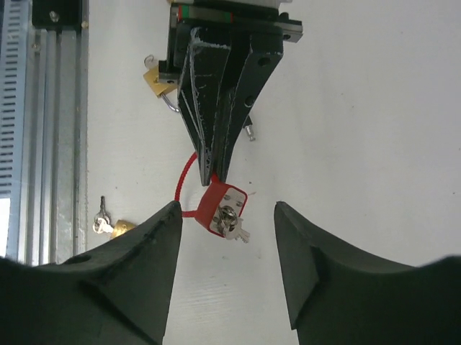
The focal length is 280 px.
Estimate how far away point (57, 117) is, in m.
0.409
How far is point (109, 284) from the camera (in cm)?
6.1
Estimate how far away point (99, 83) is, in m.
0.420
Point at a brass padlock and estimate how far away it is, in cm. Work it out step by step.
Position in the image: (160, 89)
Endpoints: (150, 70), (168, 93)
Size in the image = sqrt((168 - 150)^2 + (93 - 70)^2) = 29 px
True size: about 4.3 cm
Depth = focal length * true size / size in the image = 280 * 4.3 / 29 = 41.5 cm
